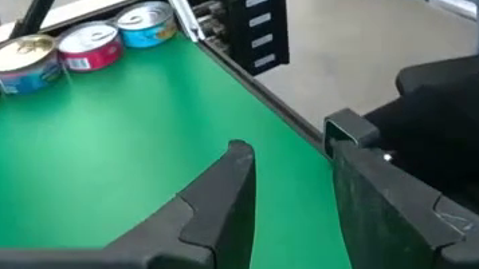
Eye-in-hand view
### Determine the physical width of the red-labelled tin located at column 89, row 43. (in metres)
roughly 0.080 m

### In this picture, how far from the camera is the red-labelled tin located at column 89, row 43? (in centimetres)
roughly 58.6 cm

